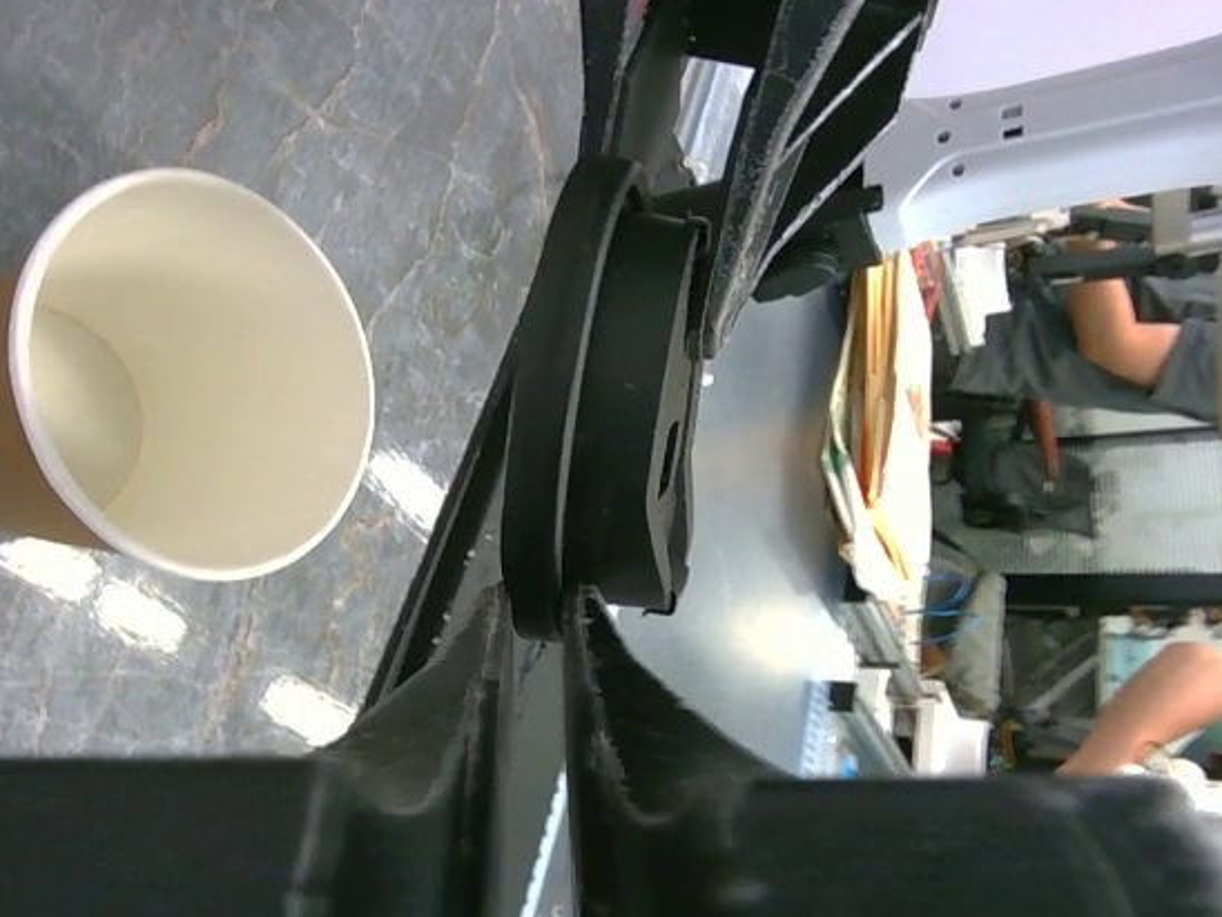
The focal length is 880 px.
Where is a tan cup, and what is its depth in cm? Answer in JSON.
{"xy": [150, 396], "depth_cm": 26.5}
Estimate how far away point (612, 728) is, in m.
0.09
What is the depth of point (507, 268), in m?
0.43
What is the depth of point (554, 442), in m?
0.12
